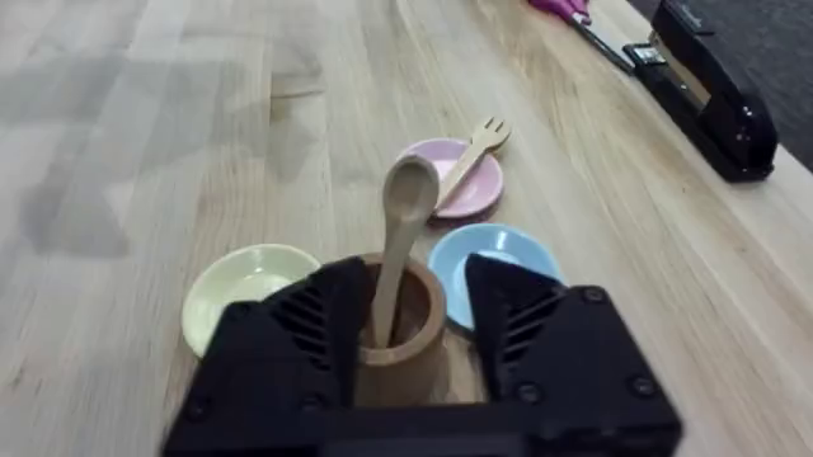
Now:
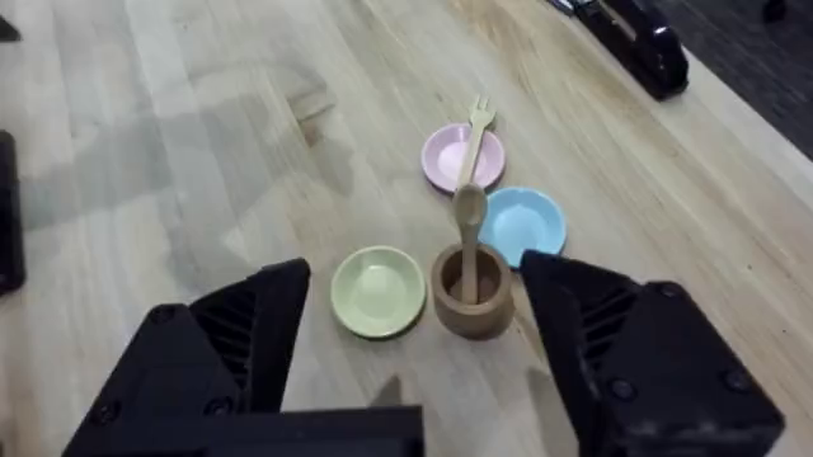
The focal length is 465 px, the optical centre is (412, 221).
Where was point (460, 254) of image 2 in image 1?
[378, 267]
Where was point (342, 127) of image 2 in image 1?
[318, 114]
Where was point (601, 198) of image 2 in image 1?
[624, 275]
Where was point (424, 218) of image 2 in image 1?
[369, 234]
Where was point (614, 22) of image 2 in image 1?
[683, 86]
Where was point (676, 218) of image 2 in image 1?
[734, 333]
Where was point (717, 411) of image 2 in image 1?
on the gripper
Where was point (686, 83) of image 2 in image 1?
[769, 168]
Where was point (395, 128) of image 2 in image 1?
[379, 130]
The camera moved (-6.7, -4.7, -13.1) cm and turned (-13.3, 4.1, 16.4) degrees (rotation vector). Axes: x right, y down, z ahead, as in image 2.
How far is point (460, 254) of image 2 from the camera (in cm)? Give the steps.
In image 1: (378, 267)
Lens distortion: small
With the camera's turn undone = (378, 267) rotated by (13.3, -4.1, -16.4) degrees = (344, 173)
Shift in x = 344 - 460 = -116 px
Pixels from centre = 344 - 412 = -68 px
Depth = (focal length * move right - pixels from centre * move ahead) / shift = (465 * (-6.7) - (-68) * (-13.1)) / (-116) = (-3115.5 - 890.8) / (-116) = -4006.3 / (-116) = 34.5 cm
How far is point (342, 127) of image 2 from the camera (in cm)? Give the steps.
In image 1: (318, 114)
Lens distortion: small
With the camera's turn undone = (318, 114) rotated by (13.3, -4.1, -16.4) degrees = (229, 30)
Shift in x = 229 - 342 = -113 px
Pixels from centre = 229 - 412 = -183 px
Depth = (focal length * move right - pixels from centre * move ahead) / shift = (465 * (-6.7) - (-183) * (-13.1)) / (-113) = (-3115.5 - 2397.3) / (-113) = -5512.8 / (-113) = 48.8 cm
